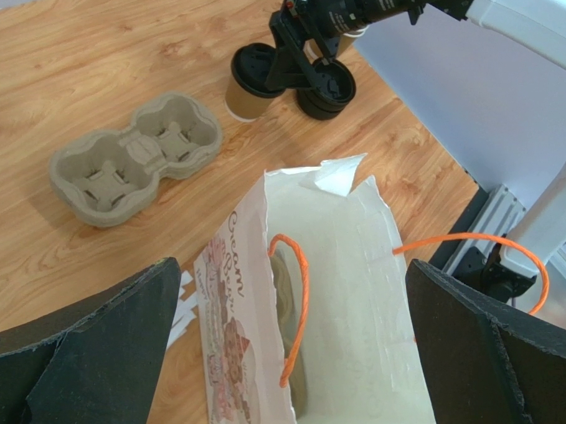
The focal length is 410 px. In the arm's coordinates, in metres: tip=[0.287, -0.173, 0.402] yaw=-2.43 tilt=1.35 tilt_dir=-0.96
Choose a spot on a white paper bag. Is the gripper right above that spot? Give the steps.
White paper bag: at (362, 367)
Where the gripper would land: (164, 369)
Error right in the image ~ 0.168 m
Error up in the image ~ -0.004 m
Image right, in the arm's axes = (cos(yaw), sin(yaw)) = (cos(-2.43), sin(-2.43)) = (-0.757, -0.653)
Image up, in the arm's axes = (-sin(yaw), cos(yaw)) = (0.653, -0.757)
Move = error right * image right + error up * image up = 0.168 * (-0.757, -0.653) + (-0.004) * (0.653, -0.757) = (-0.130, -0.107) m
New position = tip + move = (0.287, -0.173) + (-0.130, -0.107) = (0.157, -0.280) m
Distance to move = sqrt((-0.130)**2 + (-0.107)**2) = 0.168 m
Lined up (within 0.02 m)? 0.168 >= 0.02, so no
